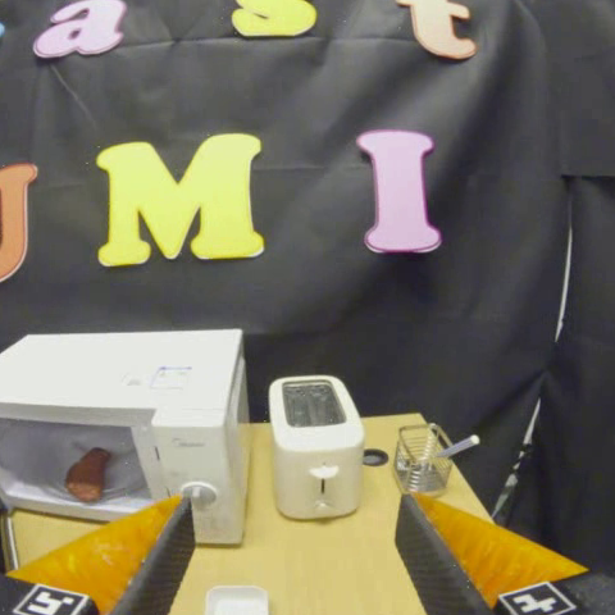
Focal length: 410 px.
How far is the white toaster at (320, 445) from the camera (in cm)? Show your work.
Actual span ≈ 12.1 cm
Edge pixels: (273, 449), (362, 443)
Apparent span = √((362 − 273)² + (449 − 443)²) = 89 px
Distance from the camera = focal length × actual span / apparent span = 410 × 12.1 / 89 = 55.7 cm
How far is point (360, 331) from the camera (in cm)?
90.2
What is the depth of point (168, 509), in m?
0.134
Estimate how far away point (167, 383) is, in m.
0.504
